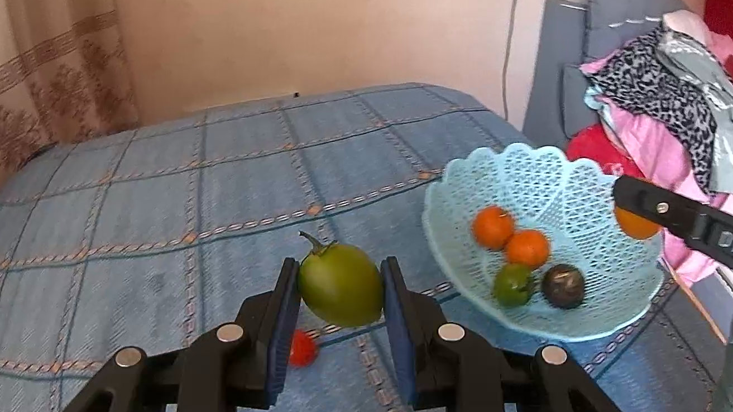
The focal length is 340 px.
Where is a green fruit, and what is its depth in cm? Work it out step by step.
Location: (339, 283)
Edge pixels: (298, 278), (381, 281)
Apparent size = √((381 − 298)² + (281 − 278)²) = 83 px
Physical size ≈ 2.8 cm
Distance = focal length × physical size ÷ apparent size = 340 × 2.8 ÷ 83 = 11.5 cm
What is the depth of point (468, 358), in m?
0.068
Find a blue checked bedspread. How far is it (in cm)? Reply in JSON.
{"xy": [140, 235], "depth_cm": 30.3}
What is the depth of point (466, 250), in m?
0.278
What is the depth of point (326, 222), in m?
0.324
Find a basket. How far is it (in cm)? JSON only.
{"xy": [553, 195], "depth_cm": 30.2}
